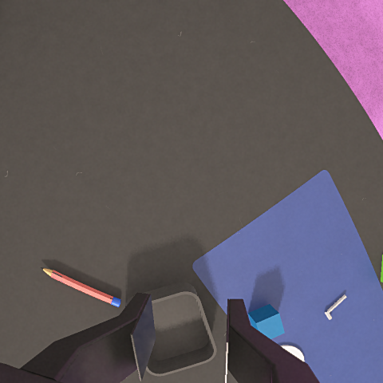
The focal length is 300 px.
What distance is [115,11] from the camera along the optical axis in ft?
1.21

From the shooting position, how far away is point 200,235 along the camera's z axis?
0.40 metres

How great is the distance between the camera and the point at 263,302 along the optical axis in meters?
0.41

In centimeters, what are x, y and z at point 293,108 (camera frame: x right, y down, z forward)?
(14.9, -12.3, 41.1)

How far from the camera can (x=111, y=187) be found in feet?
1.24

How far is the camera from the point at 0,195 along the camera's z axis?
35.7cm

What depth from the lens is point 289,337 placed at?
1.385ft

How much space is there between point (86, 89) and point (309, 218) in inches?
14.39

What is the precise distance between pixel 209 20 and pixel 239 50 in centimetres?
6.5

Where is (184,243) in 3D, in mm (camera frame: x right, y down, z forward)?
(-11, 68, 395)

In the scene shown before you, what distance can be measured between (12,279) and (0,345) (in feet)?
0.39

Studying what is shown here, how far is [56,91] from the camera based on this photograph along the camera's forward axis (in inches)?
14.32

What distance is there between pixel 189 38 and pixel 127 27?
89 millimetres

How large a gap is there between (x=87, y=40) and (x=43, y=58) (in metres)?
0.07

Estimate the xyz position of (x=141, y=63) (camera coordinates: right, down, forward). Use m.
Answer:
(-0.072, -0.172, 0.378)

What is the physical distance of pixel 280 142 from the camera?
40.9cm

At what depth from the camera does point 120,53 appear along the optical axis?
0.37m
